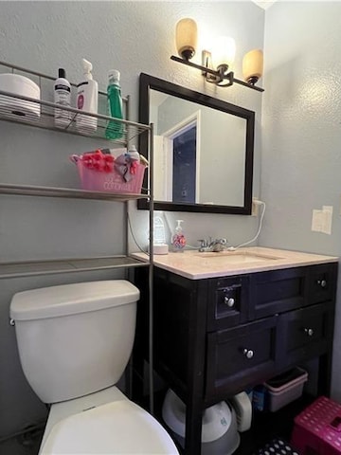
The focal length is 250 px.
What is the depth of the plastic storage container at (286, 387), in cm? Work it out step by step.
Edges: (267, 393), (308, 375)
Actual size ≈ 22.7 cm
Size in the image = √((308 − 267)² + (393 − 375)²) = 45 px
Distance = focal length × actual size ÷ size in the image = 250 × 22.7 ÷ 45 = 126.1 cm
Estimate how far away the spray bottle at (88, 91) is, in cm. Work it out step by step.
Edges: (87, 60), (84, 133)
Actual size ≈ 27.0 cm
Size in the image = √((87 − 84)² + (133 − 60)²) = 73 px
Distance = focal length × actual size ÷ size in the image = 250 × 27.0 ÷ 73 = 92.5 cm
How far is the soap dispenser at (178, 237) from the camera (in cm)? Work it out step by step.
Edges: (178, 219), (178, 251)
Actual size ≈ 16.4 cm
Size in the image = 251 − 219 = 32 px
Distance = focal length × actual size ÷ size in the image = 250 × 16.4 ÷ 32 = 128.1 cm
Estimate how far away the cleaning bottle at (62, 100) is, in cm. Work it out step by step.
Edges: (62, 68), (63, 128)
Actual size ≈ 21.5 cm
Size in the image = √((63 − 62)² + (128 − 68)²) = 60 px
Distance = focal length × actual size ÷ size in the image = 250 × 21.5 ÷ 60 = 89.6 cm
